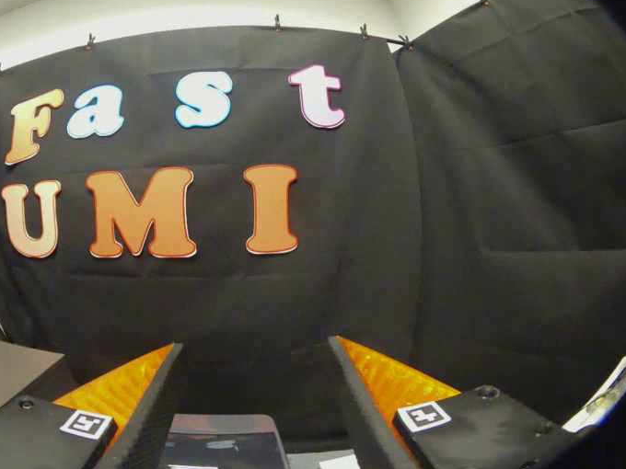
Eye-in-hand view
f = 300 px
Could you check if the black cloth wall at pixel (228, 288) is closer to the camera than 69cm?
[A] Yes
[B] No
B
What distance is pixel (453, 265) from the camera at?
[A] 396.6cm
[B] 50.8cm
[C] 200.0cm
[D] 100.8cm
D
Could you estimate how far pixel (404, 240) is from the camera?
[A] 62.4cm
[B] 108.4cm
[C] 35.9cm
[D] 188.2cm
B
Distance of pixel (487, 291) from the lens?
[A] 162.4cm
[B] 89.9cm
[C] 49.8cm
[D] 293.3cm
B
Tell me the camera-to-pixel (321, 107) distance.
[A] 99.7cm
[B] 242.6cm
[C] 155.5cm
A
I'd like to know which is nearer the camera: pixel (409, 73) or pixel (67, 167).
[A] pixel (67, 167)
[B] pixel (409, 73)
A
